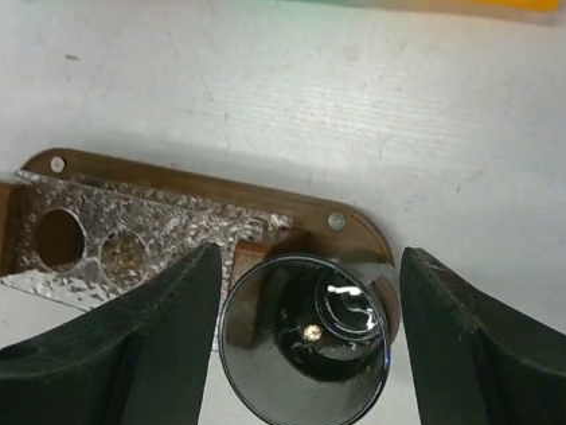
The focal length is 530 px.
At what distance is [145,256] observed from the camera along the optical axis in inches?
12.41

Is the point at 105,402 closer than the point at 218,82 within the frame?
Yes

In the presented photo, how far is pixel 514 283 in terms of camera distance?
33.5 centimetres

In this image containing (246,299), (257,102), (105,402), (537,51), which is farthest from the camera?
(257,102)

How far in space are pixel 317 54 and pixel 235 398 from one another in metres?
0.262

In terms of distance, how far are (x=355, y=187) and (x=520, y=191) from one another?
0.109 meters

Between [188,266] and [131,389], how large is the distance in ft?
0.144

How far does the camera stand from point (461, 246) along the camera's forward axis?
34.5cm

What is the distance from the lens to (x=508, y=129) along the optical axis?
1.083 feet

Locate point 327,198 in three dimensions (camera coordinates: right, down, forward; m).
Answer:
(0.032, -0.010, 0.373)

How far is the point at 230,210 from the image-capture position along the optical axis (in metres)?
0.358

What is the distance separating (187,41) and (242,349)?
0.804 feet

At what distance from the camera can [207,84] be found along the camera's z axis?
1.304 feet

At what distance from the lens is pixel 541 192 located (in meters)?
0.326

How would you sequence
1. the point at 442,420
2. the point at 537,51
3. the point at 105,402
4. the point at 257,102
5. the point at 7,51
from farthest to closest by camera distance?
the point at 7,51 > the point at 257,102 > the point at 537,51 > the point at 442,420 > the point at 105,402

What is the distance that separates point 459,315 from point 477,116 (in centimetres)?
27.5

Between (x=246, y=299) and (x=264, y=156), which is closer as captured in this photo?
(x=246, y=299)

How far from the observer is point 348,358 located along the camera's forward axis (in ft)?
0.986

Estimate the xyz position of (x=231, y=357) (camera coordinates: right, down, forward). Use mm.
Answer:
(-24, 69, 257)

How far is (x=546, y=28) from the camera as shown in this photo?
31.8cm

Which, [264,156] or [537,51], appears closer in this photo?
[537,51]

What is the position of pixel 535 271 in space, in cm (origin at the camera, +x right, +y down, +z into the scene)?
(16.2, 3.8, 33.1)

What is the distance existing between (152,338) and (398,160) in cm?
28.7
